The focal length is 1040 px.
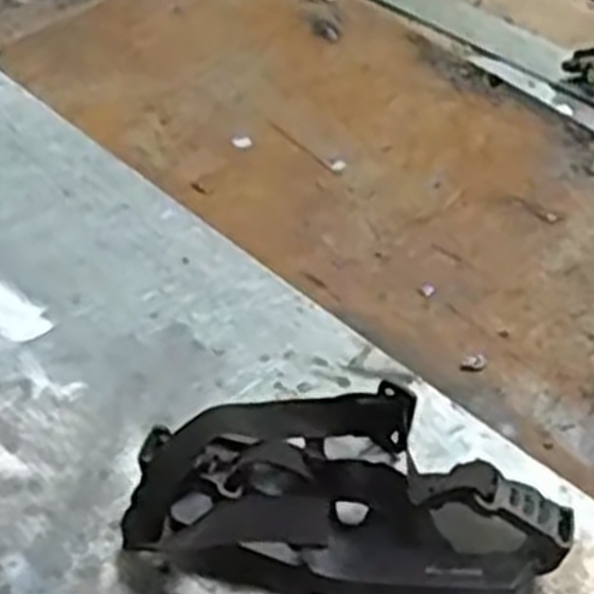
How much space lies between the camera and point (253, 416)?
0.366 meters

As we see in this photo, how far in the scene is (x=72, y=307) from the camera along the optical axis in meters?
0.443

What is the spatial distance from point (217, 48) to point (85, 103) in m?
0.084

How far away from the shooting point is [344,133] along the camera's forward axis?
55.9 cm

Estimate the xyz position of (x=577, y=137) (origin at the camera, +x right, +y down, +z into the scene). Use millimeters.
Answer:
(144, -80, 551)

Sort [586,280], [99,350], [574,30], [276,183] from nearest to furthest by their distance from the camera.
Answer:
1. [99,350]
2. [586,280]
3. [276,183]
4. [574,30]

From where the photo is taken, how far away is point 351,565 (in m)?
0.340

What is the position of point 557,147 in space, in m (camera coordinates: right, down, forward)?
(0.134, -0.075, 0.549)

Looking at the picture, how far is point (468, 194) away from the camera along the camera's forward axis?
525mm

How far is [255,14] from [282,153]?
123 mm

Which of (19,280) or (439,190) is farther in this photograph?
(439,190)

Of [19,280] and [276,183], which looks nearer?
[19,280]

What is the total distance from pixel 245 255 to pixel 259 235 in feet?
0.081

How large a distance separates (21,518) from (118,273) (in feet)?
0.441

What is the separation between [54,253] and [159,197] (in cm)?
6.1

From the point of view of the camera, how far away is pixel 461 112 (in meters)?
0.569

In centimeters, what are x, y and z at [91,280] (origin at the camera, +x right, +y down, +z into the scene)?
(-8.9, -0.7, 45.7)

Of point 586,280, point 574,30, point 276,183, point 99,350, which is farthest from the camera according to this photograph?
point 574,30

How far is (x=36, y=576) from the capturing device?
0.343 metres

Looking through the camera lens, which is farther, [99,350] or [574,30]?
[574,30]

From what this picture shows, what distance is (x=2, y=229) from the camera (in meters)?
0.478

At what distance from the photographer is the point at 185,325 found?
439mm

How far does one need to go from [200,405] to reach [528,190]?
0.217 meters
